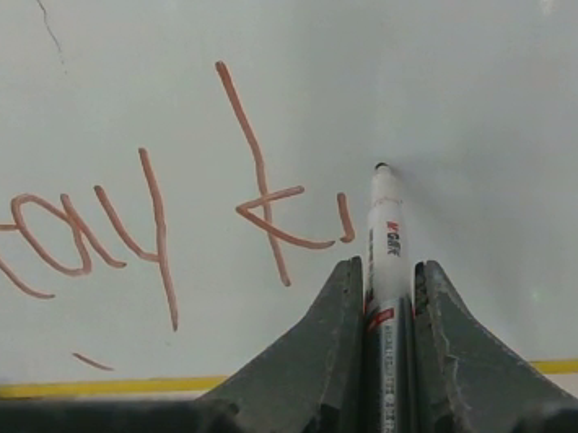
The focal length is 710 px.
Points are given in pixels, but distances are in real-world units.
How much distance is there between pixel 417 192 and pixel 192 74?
75mm

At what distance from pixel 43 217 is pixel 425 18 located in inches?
5.37

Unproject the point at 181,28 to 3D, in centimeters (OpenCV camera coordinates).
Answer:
(-2.8, -5.1, 19.6)

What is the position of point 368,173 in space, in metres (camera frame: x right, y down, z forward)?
(0.025, -0.013, 0.213)

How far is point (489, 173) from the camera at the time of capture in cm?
20.8

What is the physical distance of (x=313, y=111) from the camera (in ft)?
0.670

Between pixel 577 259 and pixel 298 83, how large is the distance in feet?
0.353

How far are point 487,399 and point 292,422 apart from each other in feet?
0.072

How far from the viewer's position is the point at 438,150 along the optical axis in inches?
8.11

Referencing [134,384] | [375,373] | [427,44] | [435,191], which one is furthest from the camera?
[134,384]

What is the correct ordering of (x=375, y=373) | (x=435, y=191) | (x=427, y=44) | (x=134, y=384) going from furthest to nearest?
(x=134, y=384) > (x=435, y=191) > (x=427, y=44) > (x=375, y=373)

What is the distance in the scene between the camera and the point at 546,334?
0.788 ft

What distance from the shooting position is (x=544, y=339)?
0.241 m

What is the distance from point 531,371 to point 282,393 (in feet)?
0.103

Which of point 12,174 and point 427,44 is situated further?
point 12,174

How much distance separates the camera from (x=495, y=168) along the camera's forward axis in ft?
0.678

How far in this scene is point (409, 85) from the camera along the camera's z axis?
0.196m

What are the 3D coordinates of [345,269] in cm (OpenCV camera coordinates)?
(1.1, 1.0, 13.6)

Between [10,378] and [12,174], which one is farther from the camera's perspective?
[10,378]

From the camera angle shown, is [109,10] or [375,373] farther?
[109,10]

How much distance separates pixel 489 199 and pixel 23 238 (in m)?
0.151

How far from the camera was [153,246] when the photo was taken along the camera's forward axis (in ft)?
0.785

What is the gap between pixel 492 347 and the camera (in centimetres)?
9.4
